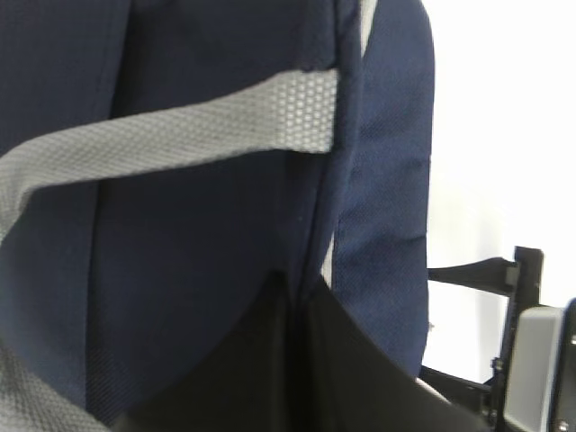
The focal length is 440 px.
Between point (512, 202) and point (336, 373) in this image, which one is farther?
point (512, 202)

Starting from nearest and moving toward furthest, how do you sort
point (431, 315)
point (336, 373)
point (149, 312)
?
point (336, 373)
point (149, 312)
point (431, 315)

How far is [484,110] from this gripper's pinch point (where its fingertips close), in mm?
472

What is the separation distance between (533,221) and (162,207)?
594mm

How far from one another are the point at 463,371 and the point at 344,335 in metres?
0.512

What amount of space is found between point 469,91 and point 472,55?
0.130 feet

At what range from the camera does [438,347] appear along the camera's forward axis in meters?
0.494

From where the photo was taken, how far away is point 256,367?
0.238 ft

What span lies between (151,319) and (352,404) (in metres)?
0.080

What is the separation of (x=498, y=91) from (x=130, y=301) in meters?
0.520

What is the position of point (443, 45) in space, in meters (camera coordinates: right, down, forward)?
(0.162, -0.163, 0.465)

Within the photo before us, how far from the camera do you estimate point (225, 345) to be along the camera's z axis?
8.0 cm

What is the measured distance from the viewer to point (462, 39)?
0.482 meters

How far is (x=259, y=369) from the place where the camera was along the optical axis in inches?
2.83

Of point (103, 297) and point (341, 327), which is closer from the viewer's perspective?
point (341, 327)

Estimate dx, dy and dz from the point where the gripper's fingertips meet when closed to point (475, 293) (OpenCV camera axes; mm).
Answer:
(220, 78, 407)

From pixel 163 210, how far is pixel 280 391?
72 mm

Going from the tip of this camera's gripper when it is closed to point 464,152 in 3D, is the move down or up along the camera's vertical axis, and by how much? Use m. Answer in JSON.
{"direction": "up", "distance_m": 0.086}

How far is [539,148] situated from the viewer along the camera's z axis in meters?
0.592

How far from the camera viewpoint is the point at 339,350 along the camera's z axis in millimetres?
79

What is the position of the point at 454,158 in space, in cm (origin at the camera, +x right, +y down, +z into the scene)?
(18.2, -4.6, 48.8)

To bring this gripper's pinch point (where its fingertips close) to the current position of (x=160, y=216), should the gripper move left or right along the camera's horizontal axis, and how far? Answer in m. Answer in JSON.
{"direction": "left", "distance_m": 0.037}

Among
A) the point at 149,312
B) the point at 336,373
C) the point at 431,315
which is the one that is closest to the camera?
the point at 336,373

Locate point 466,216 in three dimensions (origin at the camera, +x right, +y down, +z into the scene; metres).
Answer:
(0.203, 0.017, 0.506)

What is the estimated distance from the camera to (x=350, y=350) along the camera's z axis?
0.260 feet

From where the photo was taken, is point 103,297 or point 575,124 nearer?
point 103,297

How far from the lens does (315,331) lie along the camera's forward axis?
3.41 inches
